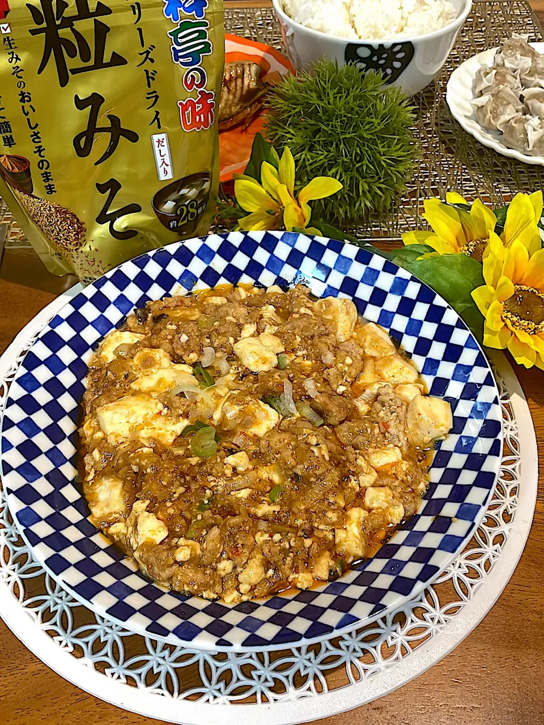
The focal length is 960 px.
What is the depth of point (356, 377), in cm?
57.5
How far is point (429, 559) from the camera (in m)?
0.480
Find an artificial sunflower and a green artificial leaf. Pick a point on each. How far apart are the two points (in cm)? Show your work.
Artificial sunflower: at (279, 197), depth ≈ 62.7 cm
Green artificial leaf: at (451, 284), depth ≈ 59.3 cm
Offset in the image plane ≈ 12.2 cm
Depth offset = 62.7 - 59.3 = 3.4 cm
Distance = √(offset in the image plane² + depth offset²) = √(12.2² + 3.4²) = 12.7 cm
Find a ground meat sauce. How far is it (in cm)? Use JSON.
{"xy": [253, 439], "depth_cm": 53.7}
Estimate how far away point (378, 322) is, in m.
0.598
